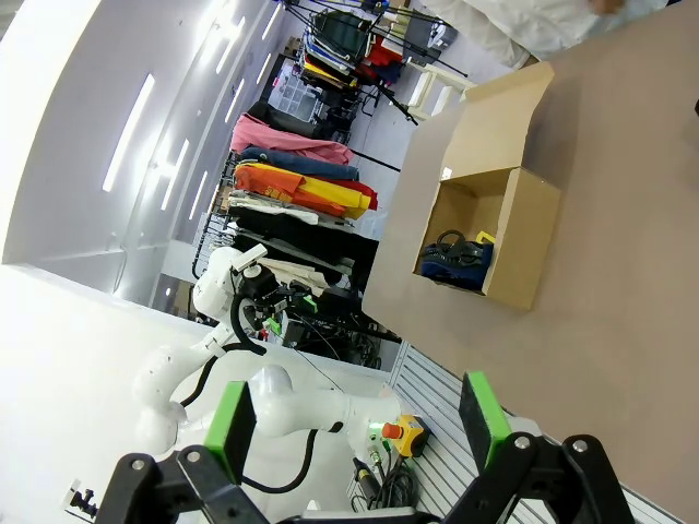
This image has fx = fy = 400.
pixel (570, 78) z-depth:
523 millimetres.
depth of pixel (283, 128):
2163 millimetres.
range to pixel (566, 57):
539 millimetres.
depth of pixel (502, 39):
701 millimetres.
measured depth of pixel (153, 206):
4461 millimetres.
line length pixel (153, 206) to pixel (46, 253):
2471 millimetres.
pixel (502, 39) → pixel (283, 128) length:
1656 millimetres.
